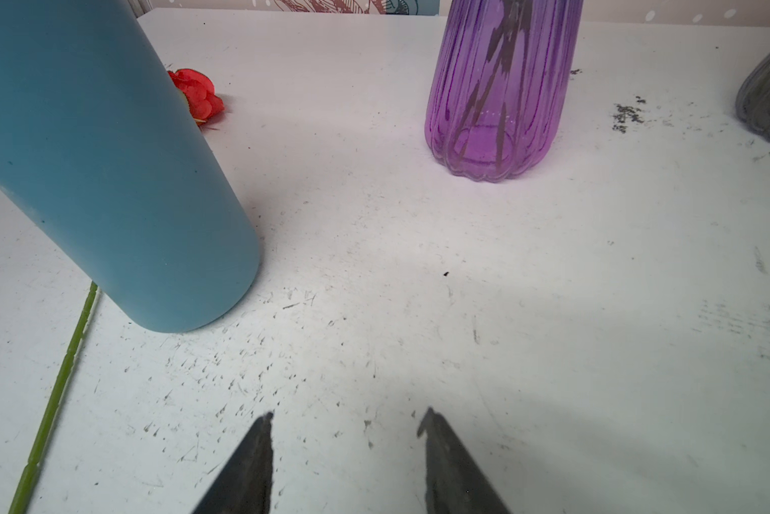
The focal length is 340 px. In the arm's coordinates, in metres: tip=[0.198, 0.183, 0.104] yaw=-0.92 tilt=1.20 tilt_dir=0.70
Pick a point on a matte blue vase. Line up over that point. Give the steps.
Matte blue vase: at (6, 36)
Spot straight below the gripper: (372, 487)
Gap right in the picture ≈ -0.100 m
Gap up in the picture ≈ 0.094 m
Picture right, in the arm's axes = (cos(yaw), sin(yaw)) = (cos(-0.92), sin(-0.92)) = (0.606, -0.796)
Picture up, in the arm's axes = (-sin(yaw), cos(yaw)) = (0.796, 0.606)
Move = gap right * picture right + gap up * picture up = -0.100 * (0.606, -0.796) + 0.094 * (0.796, 0.606) = (0.014, 0.137) m
New position = tip + move = (0.198, 0.183) + (0.014, 0.137) = (0.212, 0.320) m
Distance to move = sqrt(0.014^2 + 0.137^2) = 0.138 m
Lined up already (within 0.02 m)? 0.138 >= 0.02, so no
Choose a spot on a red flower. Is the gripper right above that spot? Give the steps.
Red flower: at (191, 82)
Spot straight below the gripper: (372, 487)
Gap right in the picture ≈ -0.174 m
Gap up in the picture ≈ 0.338 m
Picture right, in the arm's axes = (cos(yaw), sin(yaw)) = (cos(-0.92), sin(-0.92)) = (0.606, -0.796)
Picture up, in the arm's axes = (-sin(yaw), cos(yaw)) = (0.796, 0.606)
Move = gap right * picture right + gap up * picture up = -0.174 * (0.606, -0.796) + 0.338 * (0.796, 0.606) = (0.164, 0.343) m
New position = tip + move = (0.198, 0.183) + (0.164, 0.343) = (0.362, 0.526) m
Distance to move = sqrt(0.164^2 + 0.343^2) = 0.380 m
Lined up (within 0.02 m)? 0.380 >= 0.02, so no
